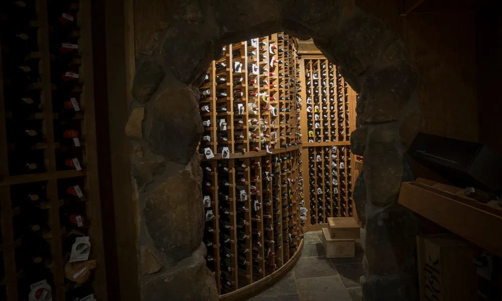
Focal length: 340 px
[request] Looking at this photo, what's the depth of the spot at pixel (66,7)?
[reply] 178.5 centimetres.
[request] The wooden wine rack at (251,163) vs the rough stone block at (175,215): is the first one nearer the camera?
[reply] No.
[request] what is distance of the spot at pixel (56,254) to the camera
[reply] Looks like 174.7 centimetres.
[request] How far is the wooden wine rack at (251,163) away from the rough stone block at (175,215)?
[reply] They're about 149.3 centimetres apart.
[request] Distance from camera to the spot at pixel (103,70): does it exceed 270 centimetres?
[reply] No.
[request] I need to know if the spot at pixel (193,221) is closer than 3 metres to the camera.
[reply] Yes.
